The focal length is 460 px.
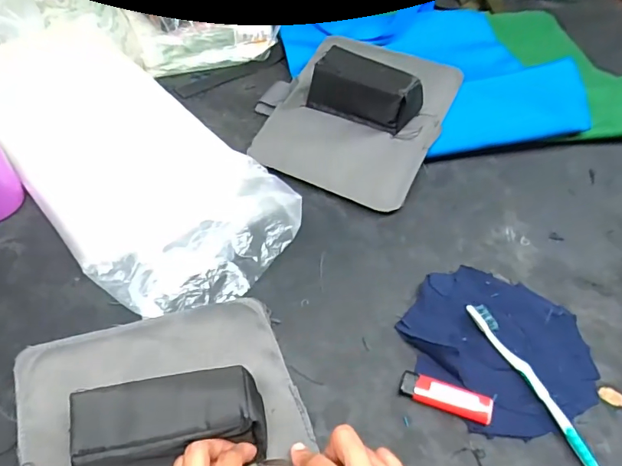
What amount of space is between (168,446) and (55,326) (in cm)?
19.4

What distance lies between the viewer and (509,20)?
0.884 metres

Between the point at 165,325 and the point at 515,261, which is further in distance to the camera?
the point at 515,261

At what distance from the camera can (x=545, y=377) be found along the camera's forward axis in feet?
1.442

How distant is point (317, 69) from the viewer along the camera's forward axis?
0.611 meters

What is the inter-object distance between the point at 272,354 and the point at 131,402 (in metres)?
0.131

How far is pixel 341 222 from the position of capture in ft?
1.826

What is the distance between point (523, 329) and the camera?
18.21 inches

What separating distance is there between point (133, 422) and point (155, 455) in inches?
1.16

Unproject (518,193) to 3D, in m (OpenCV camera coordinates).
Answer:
(0.272, -0.052, 0.606)

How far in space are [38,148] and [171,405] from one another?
39.6cm

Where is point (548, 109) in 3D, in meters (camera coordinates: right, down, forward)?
(0.327, -0.169, 0.635)

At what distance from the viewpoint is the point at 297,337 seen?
0.458m

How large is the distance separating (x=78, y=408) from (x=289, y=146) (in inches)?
15.38

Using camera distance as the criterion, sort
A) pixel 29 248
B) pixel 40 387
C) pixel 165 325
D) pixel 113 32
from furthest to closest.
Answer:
pixel 113 32 > pixel 29 248 > pixel 165 325 > pixel 40 387

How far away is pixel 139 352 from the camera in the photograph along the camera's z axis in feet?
1.370

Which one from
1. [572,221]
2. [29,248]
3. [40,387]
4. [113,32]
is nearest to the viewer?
[40,387]

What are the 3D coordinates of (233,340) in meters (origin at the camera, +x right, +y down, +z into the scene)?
(-0.074, 0.102, 0.438)

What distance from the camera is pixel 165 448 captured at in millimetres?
344

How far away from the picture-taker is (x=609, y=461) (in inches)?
15.72

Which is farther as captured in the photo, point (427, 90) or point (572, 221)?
point (427, 90)

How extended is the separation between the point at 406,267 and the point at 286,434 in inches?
8.83

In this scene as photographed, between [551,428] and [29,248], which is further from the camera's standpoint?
[29,248]
